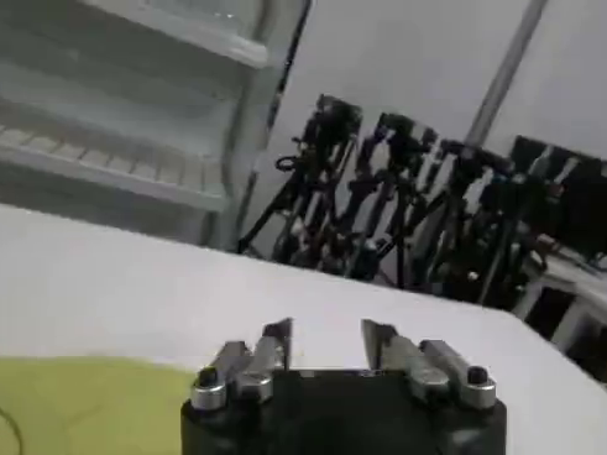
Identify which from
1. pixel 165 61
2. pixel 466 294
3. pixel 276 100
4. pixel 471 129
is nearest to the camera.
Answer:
pixel 276 100

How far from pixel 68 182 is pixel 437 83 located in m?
1.43

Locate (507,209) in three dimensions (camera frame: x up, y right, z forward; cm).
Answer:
(6.7, 76.8, 152.8)

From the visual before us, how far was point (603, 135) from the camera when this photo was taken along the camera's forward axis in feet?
6.71

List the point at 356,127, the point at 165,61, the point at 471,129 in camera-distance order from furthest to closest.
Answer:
the point at 471,129 > the point at 165,61 > the point at 356,127

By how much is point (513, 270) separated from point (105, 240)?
137.7 cm

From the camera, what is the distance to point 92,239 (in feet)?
1.64

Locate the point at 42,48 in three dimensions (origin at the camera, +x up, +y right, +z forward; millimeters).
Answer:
(492, -718, 1123)

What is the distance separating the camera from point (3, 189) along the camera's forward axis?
1194 millimetres

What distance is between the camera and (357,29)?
1528mm

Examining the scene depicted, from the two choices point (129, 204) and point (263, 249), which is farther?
point (263, 249)

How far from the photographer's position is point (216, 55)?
1237mm

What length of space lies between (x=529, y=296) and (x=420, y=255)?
1.465 feet

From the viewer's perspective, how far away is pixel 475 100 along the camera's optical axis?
178.9 cm

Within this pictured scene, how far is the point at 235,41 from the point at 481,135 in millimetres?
1316

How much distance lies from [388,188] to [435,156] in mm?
343

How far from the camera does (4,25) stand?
3.560ft

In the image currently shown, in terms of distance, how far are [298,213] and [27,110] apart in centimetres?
80.5

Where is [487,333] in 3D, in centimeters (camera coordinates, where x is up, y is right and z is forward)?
(-17.2, 30.0, 65.8)

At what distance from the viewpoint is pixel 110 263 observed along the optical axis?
0.46 meters

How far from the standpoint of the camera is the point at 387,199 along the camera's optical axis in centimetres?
134.7

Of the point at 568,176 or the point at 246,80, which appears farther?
the point at 568,176
